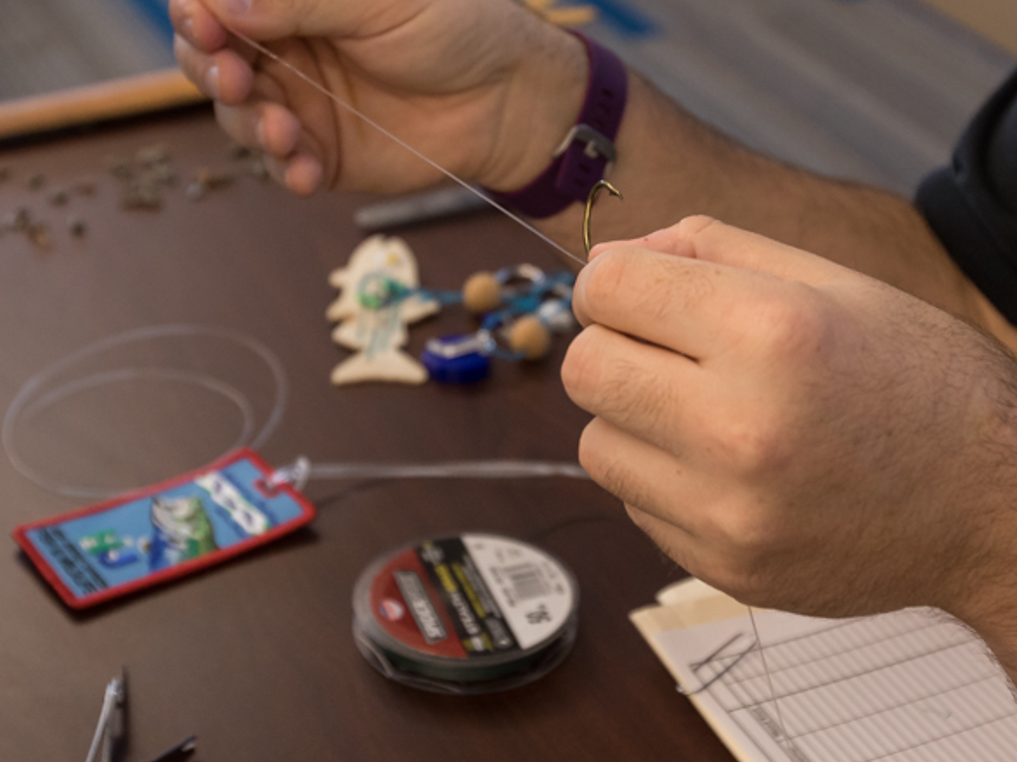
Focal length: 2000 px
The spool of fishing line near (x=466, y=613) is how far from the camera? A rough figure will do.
Roughly 59 centimeters.
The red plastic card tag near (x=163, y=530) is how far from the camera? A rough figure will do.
Roughly 62 centimeters.
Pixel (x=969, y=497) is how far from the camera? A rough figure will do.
Roughly 51 centimeters.
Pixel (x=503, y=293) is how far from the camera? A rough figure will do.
Roughly 73 centimeters.
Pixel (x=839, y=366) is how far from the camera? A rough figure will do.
Roughly 49 centimeters.
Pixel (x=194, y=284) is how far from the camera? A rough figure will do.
Roughly 73 centimeters.
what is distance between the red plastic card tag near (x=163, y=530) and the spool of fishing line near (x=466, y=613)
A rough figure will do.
Roughly 10 centimeters in a straight line.
